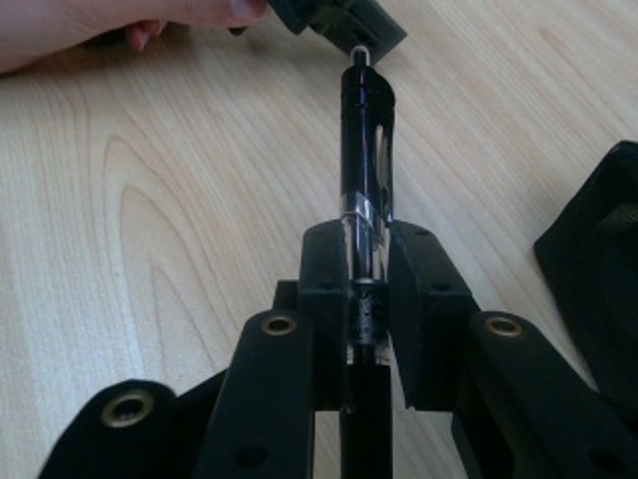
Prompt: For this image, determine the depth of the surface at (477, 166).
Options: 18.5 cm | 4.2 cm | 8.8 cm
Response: 18.5 cm

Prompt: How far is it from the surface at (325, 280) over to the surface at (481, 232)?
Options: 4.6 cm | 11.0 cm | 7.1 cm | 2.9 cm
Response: 11.0 cm

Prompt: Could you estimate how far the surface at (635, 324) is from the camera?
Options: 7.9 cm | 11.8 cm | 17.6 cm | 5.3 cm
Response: 11.8 cm

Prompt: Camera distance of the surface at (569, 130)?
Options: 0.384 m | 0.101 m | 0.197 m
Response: 0.197 m

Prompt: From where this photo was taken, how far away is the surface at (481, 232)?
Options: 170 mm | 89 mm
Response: 170 mm

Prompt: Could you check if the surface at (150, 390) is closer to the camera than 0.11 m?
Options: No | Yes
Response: Yes

